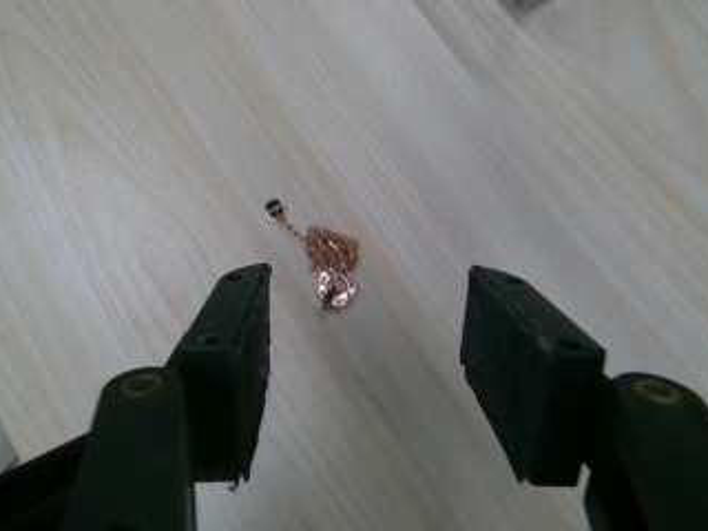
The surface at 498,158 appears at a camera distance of 16.1 centimeters.
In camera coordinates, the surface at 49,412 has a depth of 14.8 centimeters.
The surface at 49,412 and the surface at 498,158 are 16.8 centimeters apart.
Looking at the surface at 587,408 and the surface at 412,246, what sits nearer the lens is the surface at 587,408.
